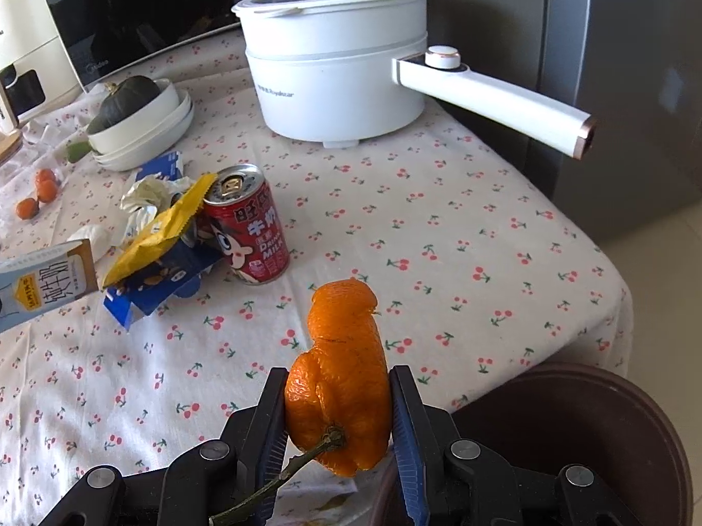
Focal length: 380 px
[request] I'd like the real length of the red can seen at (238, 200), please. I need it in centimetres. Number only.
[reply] 9.6
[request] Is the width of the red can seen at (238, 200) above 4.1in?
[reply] nope
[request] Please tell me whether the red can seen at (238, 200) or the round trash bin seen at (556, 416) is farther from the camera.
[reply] round trash bin
